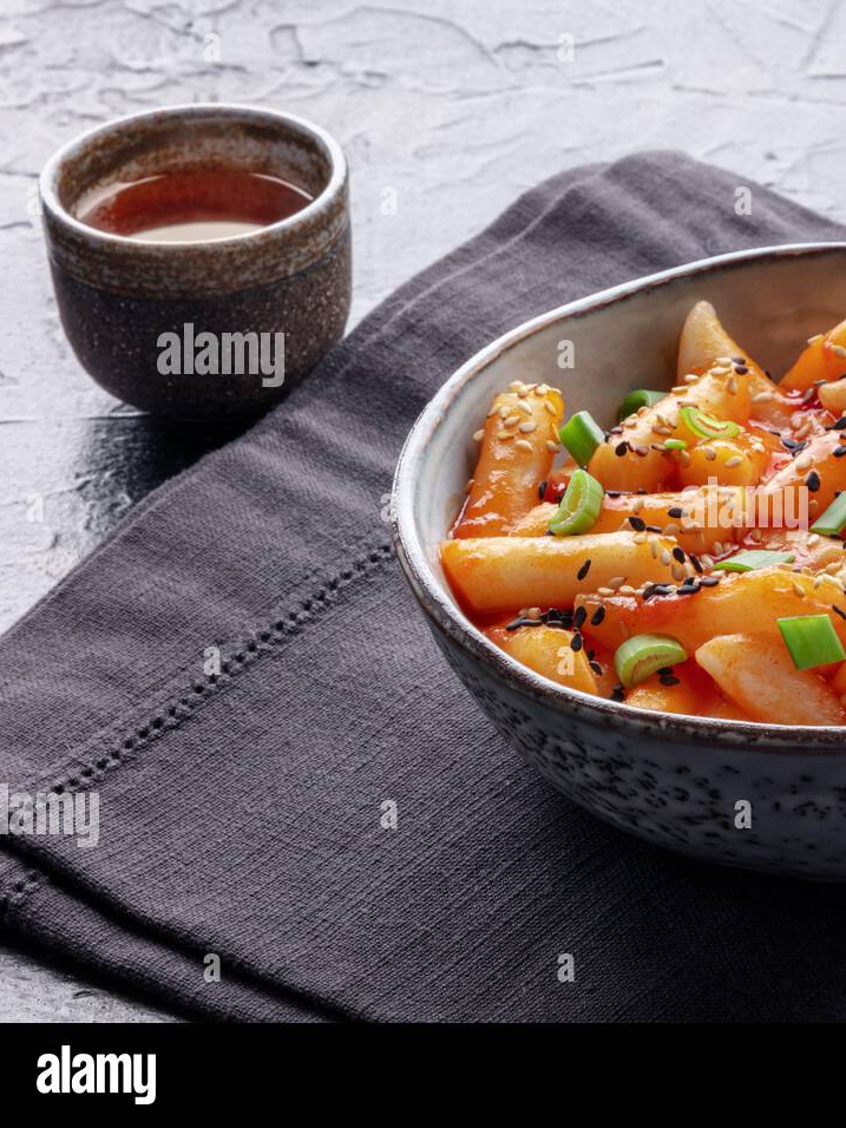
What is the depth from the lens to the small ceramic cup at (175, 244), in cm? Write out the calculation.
Opposite edges: (193, 104), (193, 421)
True span parallel to the image plane ≈ 7.5 cm
Span in pixels = 421 - 104 = 317 px
Focal length ≈ 2580 px
Distance from the camera = focal length × true span / span in pixels = 2580 × 7.5 / 317 = 61.0 cm
